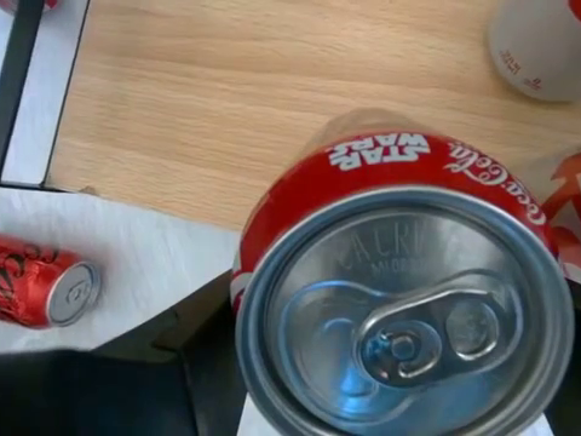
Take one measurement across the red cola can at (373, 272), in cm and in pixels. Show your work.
Real span ~ 6.1 cm
Endpoints: (234, 272), (561, 272)
Apparent span = 561 - 234 = 327 px
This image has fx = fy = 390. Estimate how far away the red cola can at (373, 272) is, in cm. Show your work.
Distance = focal length * real span / apparent span = 390 * 6.1 / 327 = 7.3 cm
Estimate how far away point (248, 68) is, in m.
0.202
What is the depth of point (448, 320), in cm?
7.1
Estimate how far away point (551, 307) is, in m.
0.073
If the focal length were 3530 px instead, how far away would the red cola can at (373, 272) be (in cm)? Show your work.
Distance = focal length * real span / apparent span = 3530 * 6.1 / 327 = 65.9 cm
